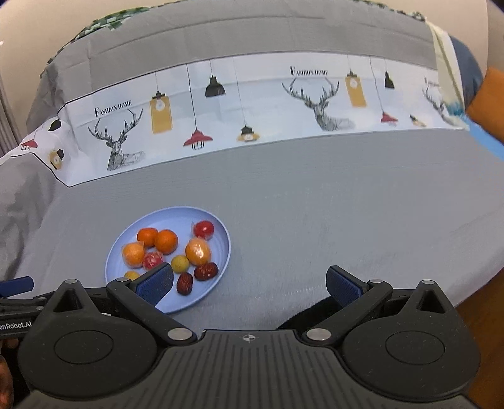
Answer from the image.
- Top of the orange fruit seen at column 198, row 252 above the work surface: 3.2 centimeters
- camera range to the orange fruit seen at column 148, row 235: 34.4 centimeters
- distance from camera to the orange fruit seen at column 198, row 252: 30.9 centimeters
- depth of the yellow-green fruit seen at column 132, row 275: 29.2 centimeters
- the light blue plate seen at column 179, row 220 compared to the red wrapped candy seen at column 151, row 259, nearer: The red wrapped candy
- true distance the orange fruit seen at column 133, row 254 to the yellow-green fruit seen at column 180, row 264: 7.7 centimeters
